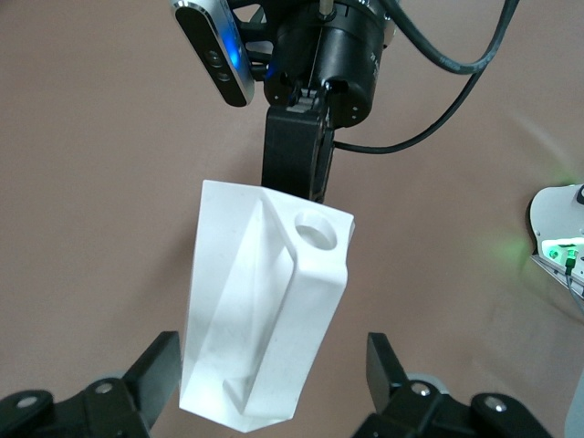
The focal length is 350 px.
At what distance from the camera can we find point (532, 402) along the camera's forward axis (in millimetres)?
635

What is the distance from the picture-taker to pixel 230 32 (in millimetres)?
209

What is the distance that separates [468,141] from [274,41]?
59.3cm

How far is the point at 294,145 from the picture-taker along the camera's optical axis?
0.649ft

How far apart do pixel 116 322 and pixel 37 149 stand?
27.0 centimetres

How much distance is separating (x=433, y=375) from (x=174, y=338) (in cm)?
56.9

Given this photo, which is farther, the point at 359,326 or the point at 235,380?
the point at 359,326

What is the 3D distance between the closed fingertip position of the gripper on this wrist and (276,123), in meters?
0.12

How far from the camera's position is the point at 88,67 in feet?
1.76

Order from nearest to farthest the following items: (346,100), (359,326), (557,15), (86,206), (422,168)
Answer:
(346,100), (86,206), (359,326), (422,168), (557,15)

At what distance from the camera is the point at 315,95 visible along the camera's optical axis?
0.662 feet

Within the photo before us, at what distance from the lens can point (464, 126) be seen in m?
0.70

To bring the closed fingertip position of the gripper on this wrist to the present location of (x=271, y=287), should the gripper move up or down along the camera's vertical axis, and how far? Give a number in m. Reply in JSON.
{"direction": "up", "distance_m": 0.035}

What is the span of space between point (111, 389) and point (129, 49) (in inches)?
23.39

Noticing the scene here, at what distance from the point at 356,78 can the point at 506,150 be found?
0.66m

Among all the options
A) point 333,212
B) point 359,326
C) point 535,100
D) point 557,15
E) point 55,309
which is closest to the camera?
point 333,212

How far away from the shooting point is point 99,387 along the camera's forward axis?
106mm

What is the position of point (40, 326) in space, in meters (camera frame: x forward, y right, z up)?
(0.461, -0.335, -0.136)

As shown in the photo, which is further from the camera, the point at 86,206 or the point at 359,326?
the point at 359,326

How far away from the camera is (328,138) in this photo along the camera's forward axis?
215 mm

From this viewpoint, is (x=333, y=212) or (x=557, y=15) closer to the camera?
(x=333, y=212)

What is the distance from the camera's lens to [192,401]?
169mm

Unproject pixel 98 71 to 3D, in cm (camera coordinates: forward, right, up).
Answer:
(53.8, -30.2, 23.2)

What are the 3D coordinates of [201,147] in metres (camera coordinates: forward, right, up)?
(0.560, -0.149, 0.120)

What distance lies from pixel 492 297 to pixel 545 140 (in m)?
0.38

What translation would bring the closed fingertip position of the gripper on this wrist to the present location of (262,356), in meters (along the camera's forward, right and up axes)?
(-0.008, -0.004, 0.003)

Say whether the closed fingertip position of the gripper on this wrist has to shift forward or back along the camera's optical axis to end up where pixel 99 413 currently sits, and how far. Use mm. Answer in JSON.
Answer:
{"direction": "back", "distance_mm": 70}
